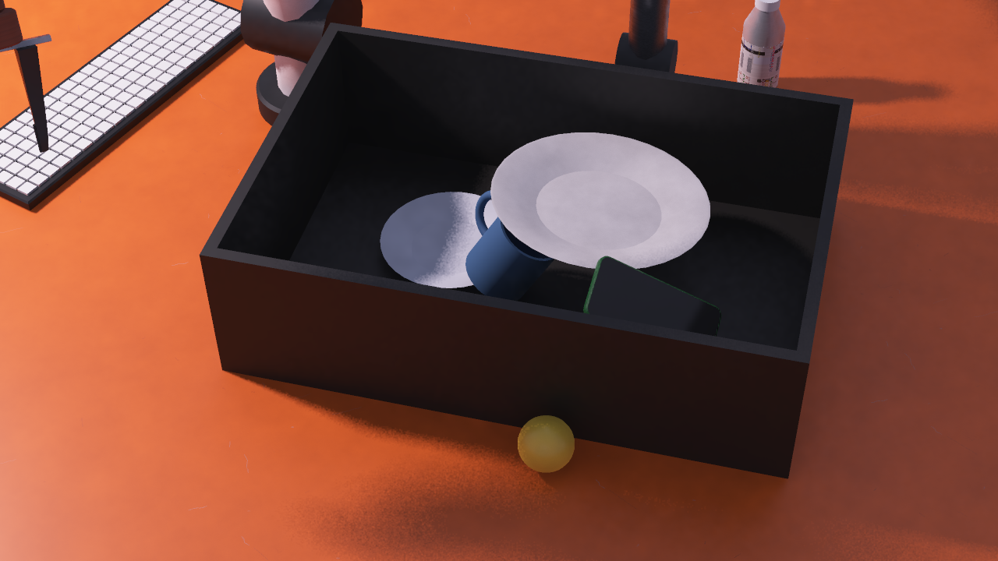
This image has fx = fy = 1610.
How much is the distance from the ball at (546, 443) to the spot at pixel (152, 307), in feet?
1.6 feet
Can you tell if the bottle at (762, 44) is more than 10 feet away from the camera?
No
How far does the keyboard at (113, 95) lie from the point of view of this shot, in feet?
6.6 feet
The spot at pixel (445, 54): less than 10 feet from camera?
Yes
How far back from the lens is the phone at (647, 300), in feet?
5.3 feet
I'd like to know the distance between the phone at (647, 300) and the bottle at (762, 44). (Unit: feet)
1.6 feet
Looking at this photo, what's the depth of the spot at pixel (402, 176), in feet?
6.3 feet
